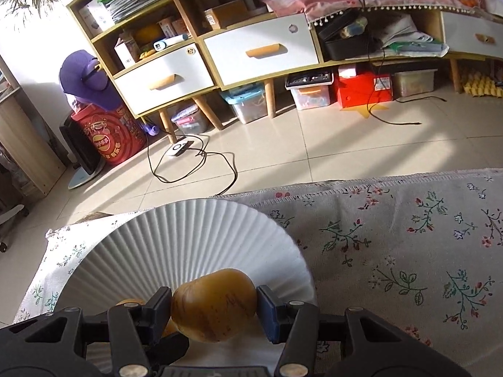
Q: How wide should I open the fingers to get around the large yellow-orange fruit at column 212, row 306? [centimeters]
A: approx. 4.3cm
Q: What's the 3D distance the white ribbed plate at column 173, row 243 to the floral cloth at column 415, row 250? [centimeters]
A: approx. 19.2cm
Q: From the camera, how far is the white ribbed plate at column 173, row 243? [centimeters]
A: approx. 22.5cm
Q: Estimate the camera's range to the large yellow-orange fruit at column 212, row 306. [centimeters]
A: approx. 12.0cm
